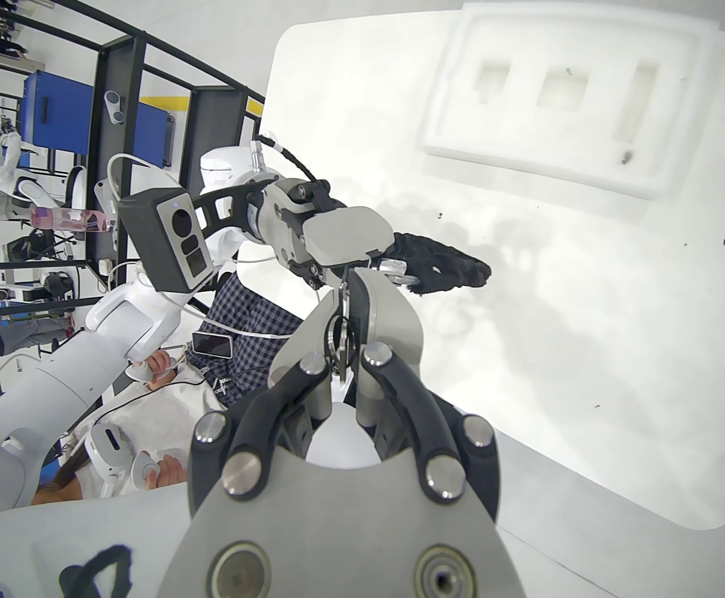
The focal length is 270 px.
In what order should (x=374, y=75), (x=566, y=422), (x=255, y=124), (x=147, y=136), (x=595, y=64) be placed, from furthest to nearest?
1. (x=147, y=136)
2. (x=255, y=124)
3. (x=374, y=75)
4. (x=566, y=422)
5. (x=595, y=64)

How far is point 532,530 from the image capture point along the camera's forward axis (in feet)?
2.99

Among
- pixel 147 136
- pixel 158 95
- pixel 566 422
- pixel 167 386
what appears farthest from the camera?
pixel 158 95

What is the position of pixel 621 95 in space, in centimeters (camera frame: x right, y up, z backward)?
(31.6, 22.5, -28.4)

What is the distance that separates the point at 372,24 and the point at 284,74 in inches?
8.46

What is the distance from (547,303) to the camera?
372 mm

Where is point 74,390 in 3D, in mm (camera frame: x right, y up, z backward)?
(-352, -131, -313)

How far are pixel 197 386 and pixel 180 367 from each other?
0.402ft

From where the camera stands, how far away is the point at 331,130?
52.0 centimetres

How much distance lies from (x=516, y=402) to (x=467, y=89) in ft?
1.53

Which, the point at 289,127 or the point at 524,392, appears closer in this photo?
the point at 524,392

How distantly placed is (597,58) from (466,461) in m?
0.47

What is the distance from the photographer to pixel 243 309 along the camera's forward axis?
81.1cm

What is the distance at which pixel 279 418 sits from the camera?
0.238 feet

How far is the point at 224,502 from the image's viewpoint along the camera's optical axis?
0.178 ft

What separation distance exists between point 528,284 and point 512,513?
1.08 m

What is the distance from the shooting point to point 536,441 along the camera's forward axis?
389mm

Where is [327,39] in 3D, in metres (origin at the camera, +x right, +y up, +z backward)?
(-0.053, 0.477, -0.499)

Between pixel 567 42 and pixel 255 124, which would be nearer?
pixel 567 42

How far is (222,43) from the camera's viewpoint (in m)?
1.46

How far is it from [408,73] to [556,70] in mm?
217

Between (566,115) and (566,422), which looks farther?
(566,422)

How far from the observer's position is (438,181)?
43.3cm
